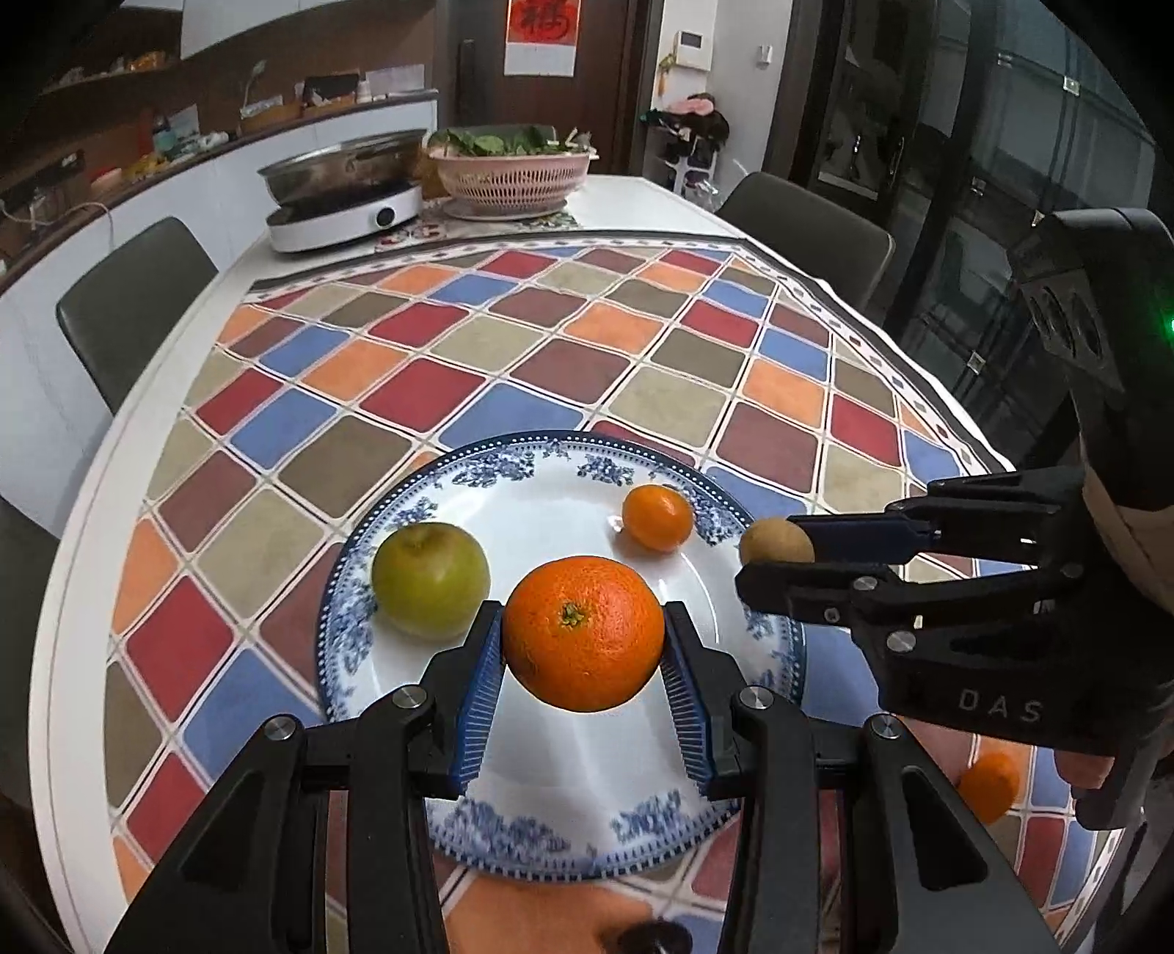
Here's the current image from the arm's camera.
### A pointer held at the small tangerine seen at column 657, row 518 should indicate the green apple. Which way in the image does it aim horizontally, right or left?
A. right
B. left
B. left

### Taking error as where the robot ended minus where it should be, in image x increasing rightward: if it should be at the small tangerine seen at column 657, row 518 but ended at the green apple, is the error negative or positive?
A. negative
B. positive
A. negative

### For a grab at the centre of this view, which way should the robot correct to get the pan seen at column 330, row 172, left or right?
A. right
B. left
B. left

